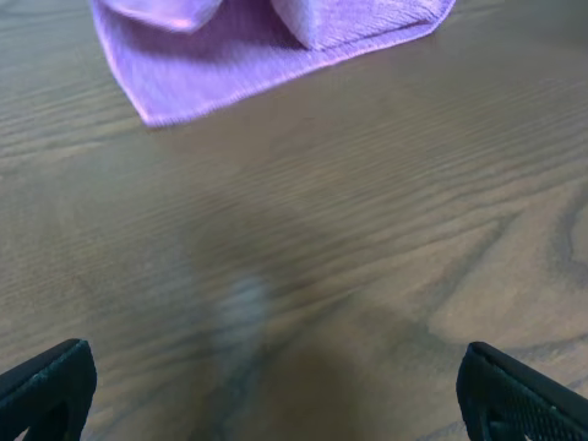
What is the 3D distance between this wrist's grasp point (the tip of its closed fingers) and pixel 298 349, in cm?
10.7

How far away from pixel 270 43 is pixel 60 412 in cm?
32.8

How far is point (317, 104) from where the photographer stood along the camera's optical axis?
0.30 m

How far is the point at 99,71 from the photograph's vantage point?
0.33 meters

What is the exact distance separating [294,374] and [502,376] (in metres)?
0.13

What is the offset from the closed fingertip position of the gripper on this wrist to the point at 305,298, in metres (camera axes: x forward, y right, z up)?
(0.117, 0.012, -0.007)

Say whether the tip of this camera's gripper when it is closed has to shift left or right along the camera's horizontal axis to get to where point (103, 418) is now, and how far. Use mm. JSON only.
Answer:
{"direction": "left", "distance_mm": 82}

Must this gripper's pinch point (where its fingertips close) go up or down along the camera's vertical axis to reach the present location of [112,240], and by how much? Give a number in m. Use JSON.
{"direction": "up", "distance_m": 0.022}

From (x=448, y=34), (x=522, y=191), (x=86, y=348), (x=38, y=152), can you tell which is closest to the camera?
(x=86, y=348)

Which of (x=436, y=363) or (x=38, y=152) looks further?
(x=38, y=152)

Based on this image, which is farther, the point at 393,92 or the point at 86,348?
the point at 393,92

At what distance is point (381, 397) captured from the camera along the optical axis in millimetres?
185

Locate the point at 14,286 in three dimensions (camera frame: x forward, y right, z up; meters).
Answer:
(0.216, -0.159, -0.037)

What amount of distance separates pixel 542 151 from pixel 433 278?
0.13m

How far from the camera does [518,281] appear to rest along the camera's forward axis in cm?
21.8

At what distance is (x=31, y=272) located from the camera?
0.724 ft

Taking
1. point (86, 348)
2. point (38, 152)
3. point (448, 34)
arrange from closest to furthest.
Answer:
point (86, 348)
point (38, 152)
point (448, 34)

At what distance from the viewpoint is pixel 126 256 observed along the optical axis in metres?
0.23

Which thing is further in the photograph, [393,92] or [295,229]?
[393,92]

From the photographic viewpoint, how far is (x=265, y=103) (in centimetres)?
30.1

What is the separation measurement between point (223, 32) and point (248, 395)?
1.001ft

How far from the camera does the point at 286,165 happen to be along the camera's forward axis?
0.27 m

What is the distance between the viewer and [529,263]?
0.732ft

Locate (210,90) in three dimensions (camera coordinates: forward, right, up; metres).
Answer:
(0.310, -0.067, 0.103)

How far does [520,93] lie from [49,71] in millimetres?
383

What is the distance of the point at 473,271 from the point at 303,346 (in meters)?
0.10

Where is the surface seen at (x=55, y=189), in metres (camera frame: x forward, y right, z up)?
(0.256, -0.159, 0.021)
